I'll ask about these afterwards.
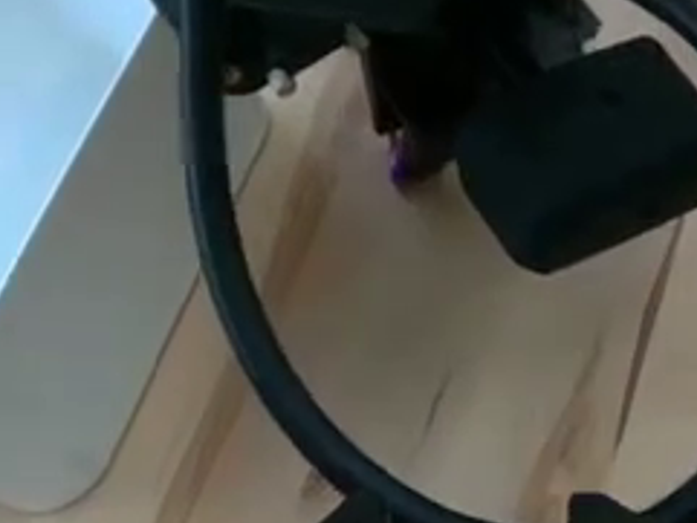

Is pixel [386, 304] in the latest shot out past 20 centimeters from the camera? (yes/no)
Yes.
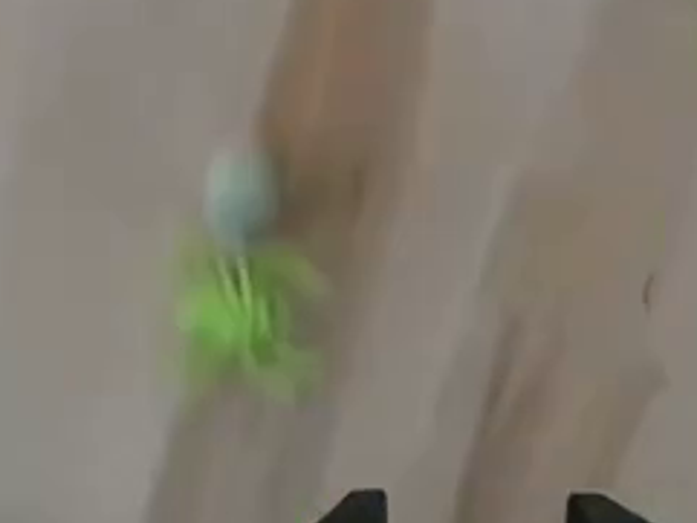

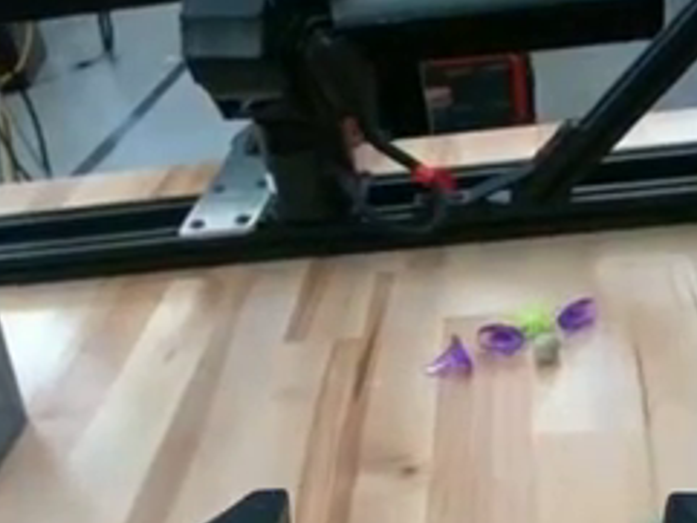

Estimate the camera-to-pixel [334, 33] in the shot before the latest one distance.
The depth is 15.5 centimeters.
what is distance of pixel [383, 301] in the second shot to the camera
17.0 centimeters, roughly.
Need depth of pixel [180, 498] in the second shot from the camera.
17.7 centimeters or so.
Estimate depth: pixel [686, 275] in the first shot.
It's 27.6 centimeters away.
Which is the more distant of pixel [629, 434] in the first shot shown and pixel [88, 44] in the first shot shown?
The more distant is pixel [88, 44] in the first shot shown.
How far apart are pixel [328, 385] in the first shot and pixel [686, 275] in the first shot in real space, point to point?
Approximately 11.5 centimeters.
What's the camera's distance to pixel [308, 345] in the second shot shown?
Its depth is about 17.0 centimeters.
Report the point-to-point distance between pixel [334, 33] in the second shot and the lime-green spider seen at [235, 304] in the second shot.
Roughly 4.8 centimeters in a straight line.
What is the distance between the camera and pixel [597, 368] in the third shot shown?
About 43.3 centimeters.
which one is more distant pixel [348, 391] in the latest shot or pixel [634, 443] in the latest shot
It would be pixel [348, 391] in the latest shot.
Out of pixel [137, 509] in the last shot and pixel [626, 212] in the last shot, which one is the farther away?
Pixel [626, 212] in the last shot is more distant.
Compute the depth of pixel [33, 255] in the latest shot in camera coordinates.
62.4 centimeters.
